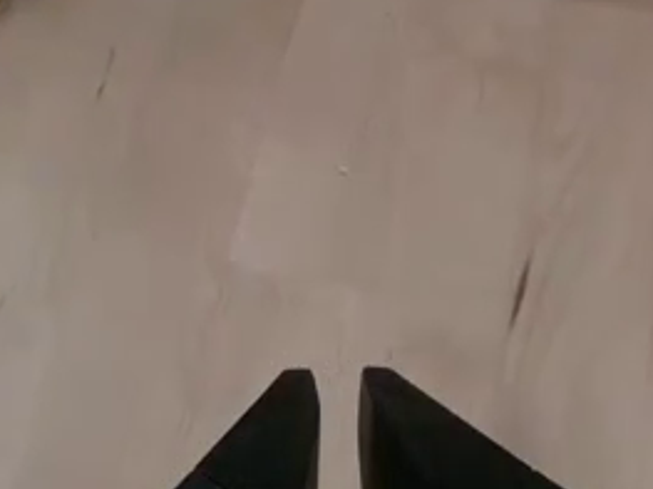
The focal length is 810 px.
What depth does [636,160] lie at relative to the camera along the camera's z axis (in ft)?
0.962

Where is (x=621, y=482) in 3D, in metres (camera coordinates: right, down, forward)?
(0.089, 0.072, 0.250)

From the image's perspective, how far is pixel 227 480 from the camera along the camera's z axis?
2.79 inches

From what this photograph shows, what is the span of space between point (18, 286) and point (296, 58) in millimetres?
133

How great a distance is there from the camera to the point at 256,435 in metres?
0.082

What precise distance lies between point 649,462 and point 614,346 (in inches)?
1.46

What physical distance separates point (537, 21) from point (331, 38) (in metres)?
0.079

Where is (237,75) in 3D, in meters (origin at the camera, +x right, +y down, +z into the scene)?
(-0.035, -0.064, 0.305)

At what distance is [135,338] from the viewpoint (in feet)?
0.864

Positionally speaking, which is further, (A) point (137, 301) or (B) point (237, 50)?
(B) point (237, 50)

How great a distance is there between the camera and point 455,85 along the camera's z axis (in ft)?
0.999

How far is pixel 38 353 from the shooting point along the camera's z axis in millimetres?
261

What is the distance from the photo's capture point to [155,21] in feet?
1.031

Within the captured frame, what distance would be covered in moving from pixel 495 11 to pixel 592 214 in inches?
3.56

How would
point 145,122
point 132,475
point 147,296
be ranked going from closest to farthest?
point 132,475 < point 147,296 < point 145,122

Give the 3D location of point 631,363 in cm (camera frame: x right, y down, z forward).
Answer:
(9.7, 3.8, 26.4)

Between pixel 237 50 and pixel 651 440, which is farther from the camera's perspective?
pixel 237 50

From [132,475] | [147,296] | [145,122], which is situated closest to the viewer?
[132,475]

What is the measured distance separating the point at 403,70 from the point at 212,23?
0.252ft

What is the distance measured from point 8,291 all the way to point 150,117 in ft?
0.270

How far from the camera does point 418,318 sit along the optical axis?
26.9 centimetres

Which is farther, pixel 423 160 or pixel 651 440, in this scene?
pixel 423 160

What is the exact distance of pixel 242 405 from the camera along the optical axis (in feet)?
0.840
